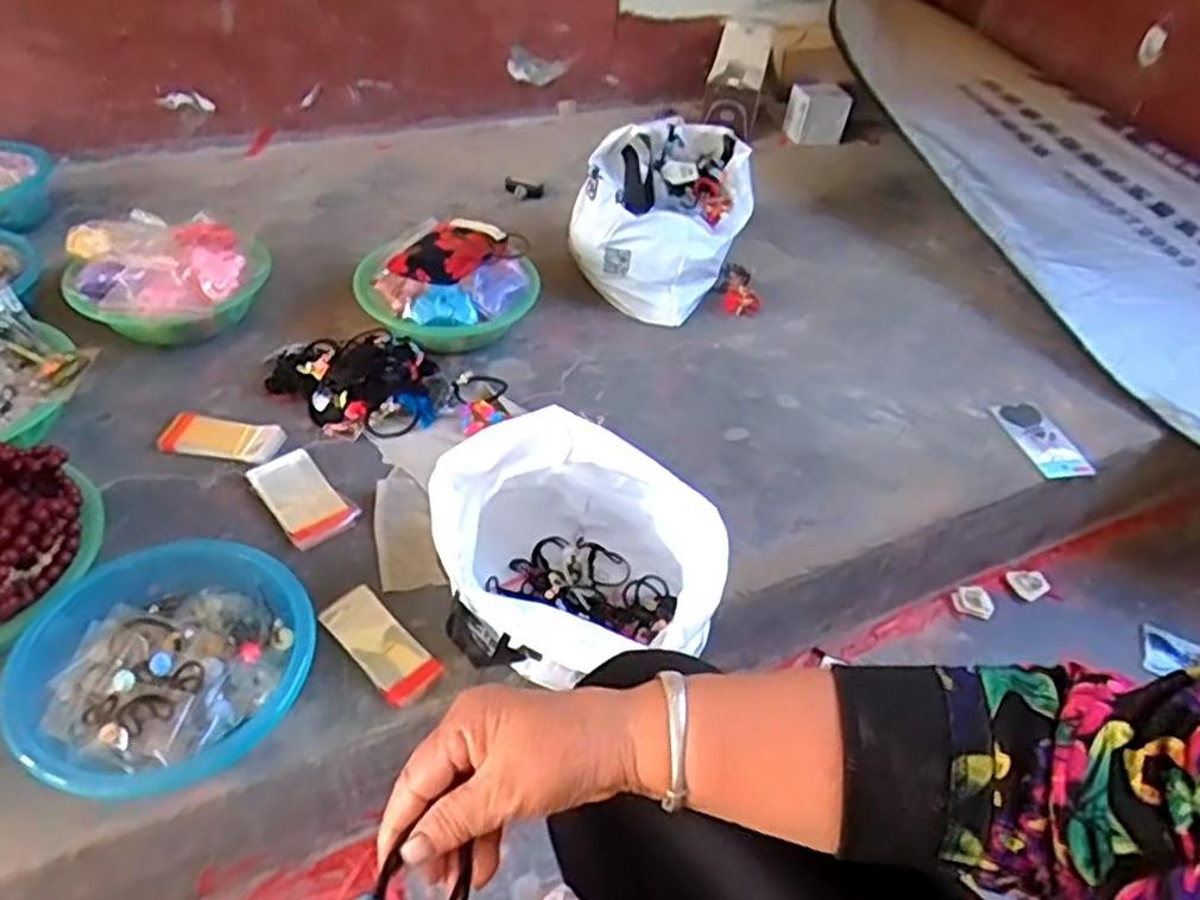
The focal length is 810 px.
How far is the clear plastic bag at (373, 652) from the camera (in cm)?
75.0
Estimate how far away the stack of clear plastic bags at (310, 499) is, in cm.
86.5
